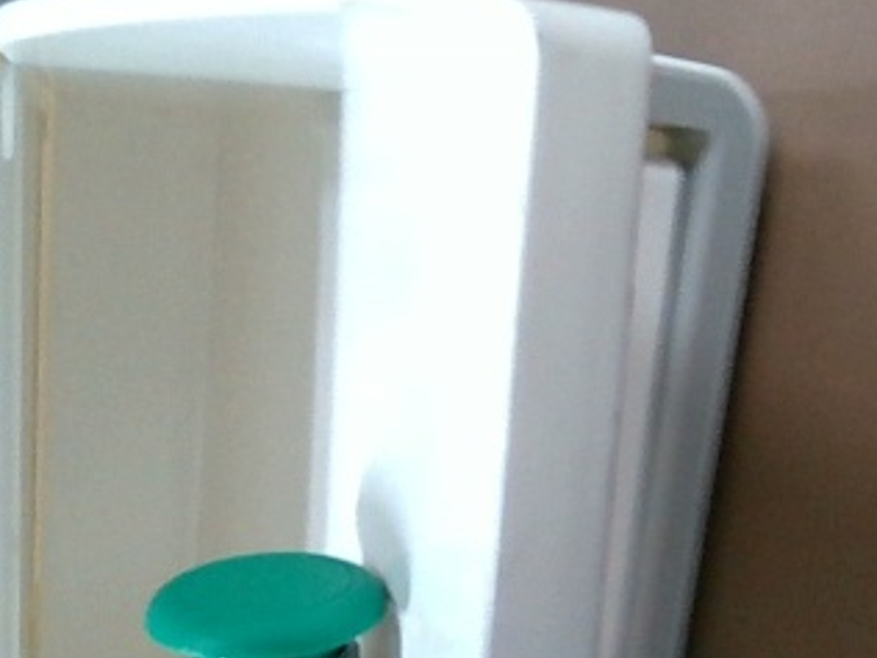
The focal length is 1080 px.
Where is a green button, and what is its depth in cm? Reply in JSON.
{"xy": [253, 617], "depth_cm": 15.8}
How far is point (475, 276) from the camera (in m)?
0.122
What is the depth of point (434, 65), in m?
0.149
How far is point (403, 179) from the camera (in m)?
0.186
